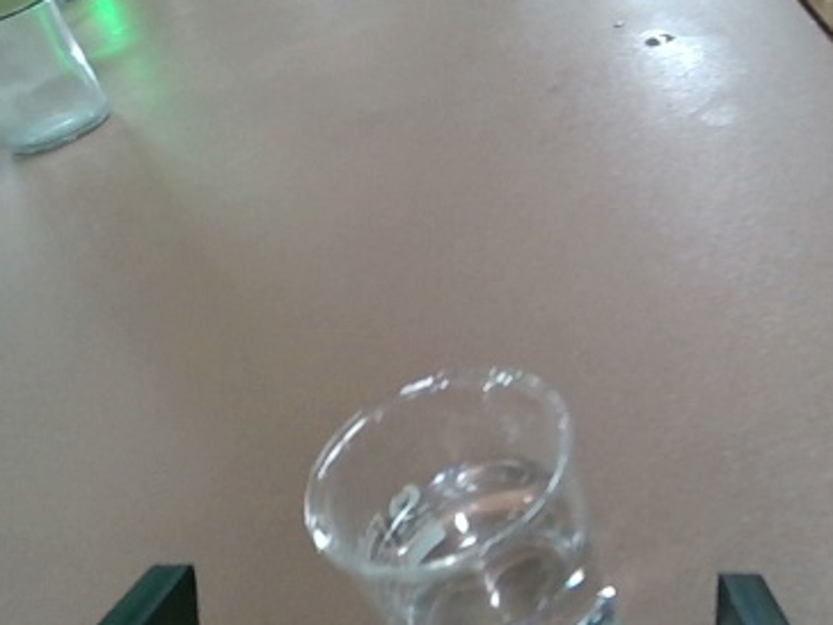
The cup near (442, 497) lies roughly 22 mm from the fingertips.
